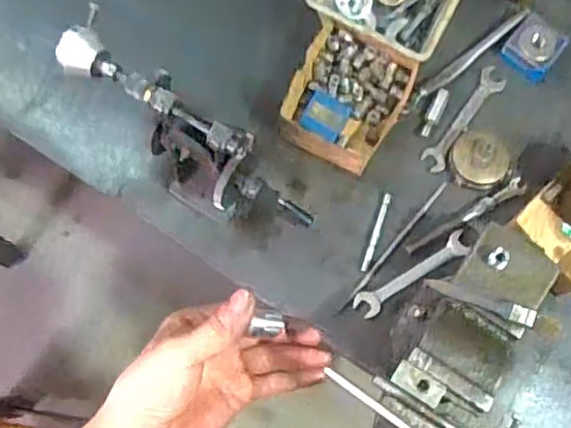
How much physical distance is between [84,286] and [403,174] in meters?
0.842

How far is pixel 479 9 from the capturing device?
89.0cm

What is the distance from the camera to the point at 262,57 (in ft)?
2.855

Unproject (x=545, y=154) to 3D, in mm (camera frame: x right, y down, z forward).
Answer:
(360, -81, 837)

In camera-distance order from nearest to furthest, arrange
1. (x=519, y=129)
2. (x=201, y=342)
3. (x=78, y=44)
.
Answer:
(x=201, y=342) → (x=78, y=44) → (x=519, y=129)

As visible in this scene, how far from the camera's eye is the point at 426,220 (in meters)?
0.813

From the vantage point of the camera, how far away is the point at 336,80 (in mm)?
862

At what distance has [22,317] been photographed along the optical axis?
141.3 centimetres

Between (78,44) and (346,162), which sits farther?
(346,162)

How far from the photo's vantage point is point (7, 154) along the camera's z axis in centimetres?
155.3

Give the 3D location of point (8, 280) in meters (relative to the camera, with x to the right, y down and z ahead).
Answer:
(-0.582, 0.155, 1.435)

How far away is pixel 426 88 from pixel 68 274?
0.912 meters

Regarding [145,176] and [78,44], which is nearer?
[78,44]

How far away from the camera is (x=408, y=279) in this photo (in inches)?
30.84

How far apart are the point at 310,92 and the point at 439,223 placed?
241 mm

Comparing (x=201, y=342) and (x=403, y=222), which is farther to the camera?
(x=403, y=222)

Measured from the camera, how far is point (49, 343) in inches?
54.50

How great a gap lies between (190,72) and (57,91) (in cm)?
16.8

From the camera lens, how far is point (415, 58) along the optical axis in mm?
820

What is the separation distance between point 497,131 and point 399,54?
16.7 centimetres

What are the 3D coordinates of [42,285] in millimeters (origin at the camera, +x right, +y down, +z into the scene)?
(-511, 166, 1426)

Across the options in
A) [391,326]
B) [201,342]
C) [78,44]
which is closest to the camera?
[201,342]

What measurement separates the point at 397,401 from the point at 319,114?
0.407 metres
